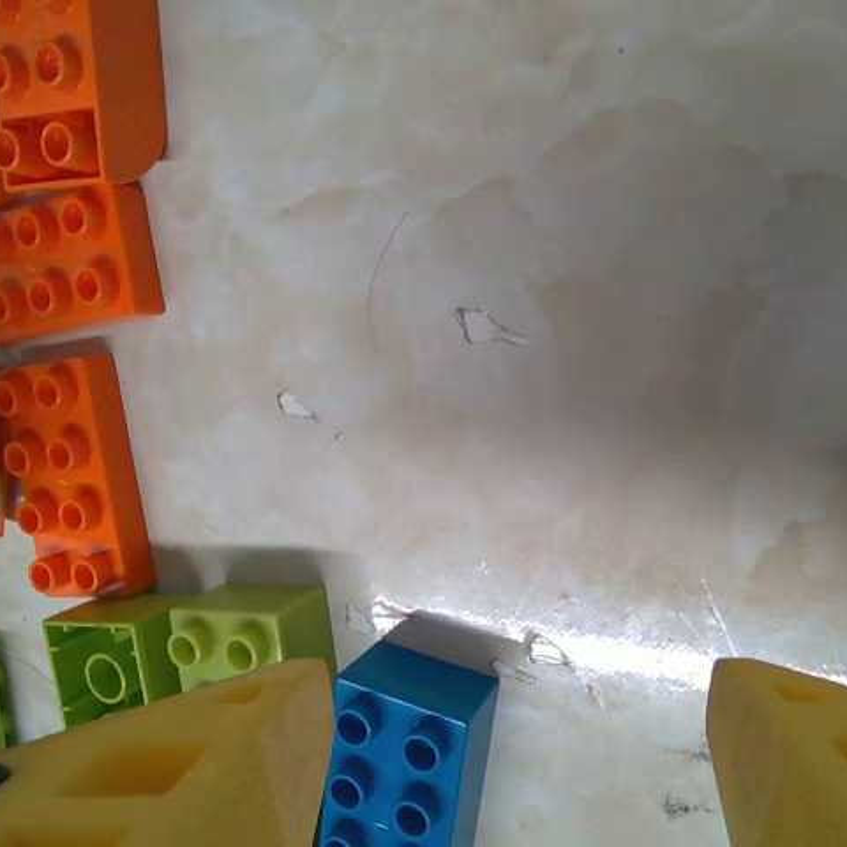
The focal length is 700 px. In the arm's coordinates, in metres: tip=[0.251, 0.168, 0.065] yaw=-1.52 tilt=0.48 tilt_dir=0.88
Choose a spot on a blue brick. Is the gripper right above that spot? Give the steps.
Blue brick: pixel (401, 742)
Going straight down, the gripper lands at: (613, 565)
Gap right in the image ~ -0.040 m
Gap up in the image ~ -0.037 m
Image right, in the arm's axes = (cos(yaw), sin(yaw)) = (cos(-1.52), sin(-1.52)) = (0.051, -0.999)
Image up, in the arm's axes = (-sin(yaw), cos(yaw)) = (0.999, 0.051)
Move = gap right * image right + gap up * image up = -0.040 * (0.051, -0.999) + (-0.037) * (0.999, 0.051) = (-0.039, 0.038) m
New position = tip + move = (0.251, 0.168) + (-0.039, 0.038) = (0.212, 0.206) m
Distance to move = sqrt((-0.039)**2 + 0.038**2) = 0.054 m
Lined up (within 0.02 m)? 0.054 >= 0.02, so no
